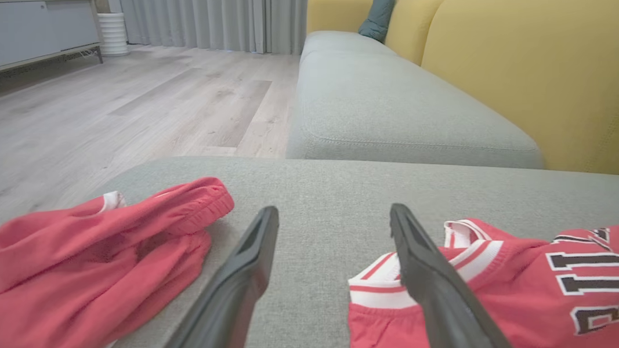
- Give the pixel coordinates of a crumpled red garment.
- <78, 257>
